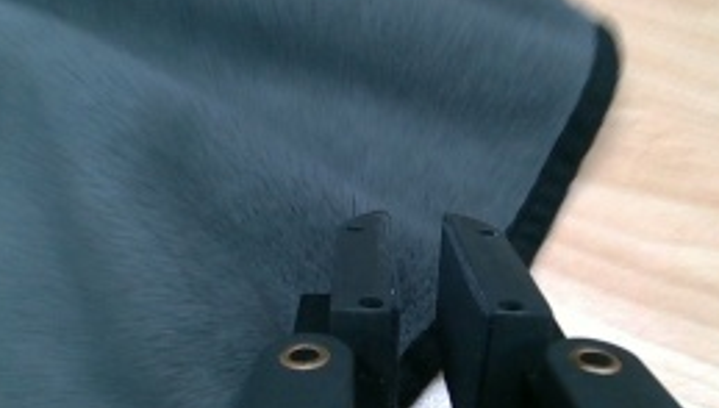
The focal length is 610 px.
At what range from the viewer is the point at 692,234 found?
0.17 metres

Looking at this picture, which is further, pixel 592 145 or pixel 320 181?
pixel 592 145

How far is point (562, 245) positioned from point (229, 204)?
90mm

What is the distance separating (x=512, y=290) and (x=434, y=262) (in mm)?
70

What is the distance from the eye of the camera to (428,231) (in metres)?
0.16

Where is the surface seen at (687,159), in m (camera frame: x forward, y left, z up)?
(0.186, -0.102, 0.014)

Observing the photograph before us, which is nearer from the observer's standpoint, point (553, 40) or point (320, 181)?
point (320, 181)

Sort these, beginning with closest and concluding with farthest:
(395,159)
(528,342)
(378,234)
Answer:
(528,342) → (378,234) → (395,159)

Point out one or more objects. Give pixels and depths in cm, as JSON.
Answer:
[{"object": "towel", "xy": [56, 190], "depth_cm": 16.2}]

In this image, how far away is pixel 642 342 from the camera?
0.480ft

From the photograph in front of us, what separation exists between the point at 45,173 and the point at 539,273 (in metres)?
0.14

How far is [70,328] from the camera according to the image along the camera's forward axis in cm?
14.0

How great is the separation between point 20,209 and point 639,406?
155 millimetres

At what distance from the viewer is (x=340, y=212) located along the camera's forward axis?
0.515ft

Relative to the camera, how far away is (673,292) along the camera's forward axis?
0.16 meters

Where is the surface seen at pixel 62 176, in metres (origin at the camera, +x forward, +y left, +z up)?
(0.164, 0.080, 0.007)

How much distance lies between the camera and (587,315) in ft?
0.49

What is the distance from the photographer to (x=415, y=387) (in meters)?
0.12
